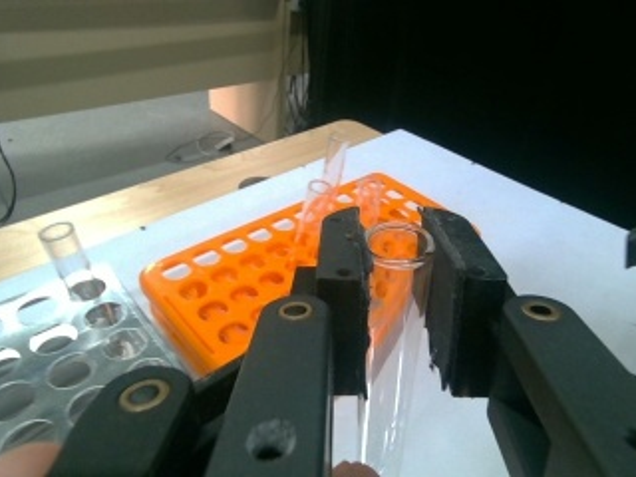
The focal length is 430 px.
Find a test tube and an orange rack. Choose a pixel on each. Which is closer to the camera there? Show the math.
Test tube: at (56, 235), depth ≈ 20.2 cm
Orange rack: at (209, 285), depth ≈ 27.6 cm
Depths: 20.2 < 27.6
Answer: test tube
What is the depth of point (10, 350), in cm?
19.3
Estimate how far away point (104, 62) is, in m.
1.36
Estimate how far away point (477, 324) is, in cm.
8.1
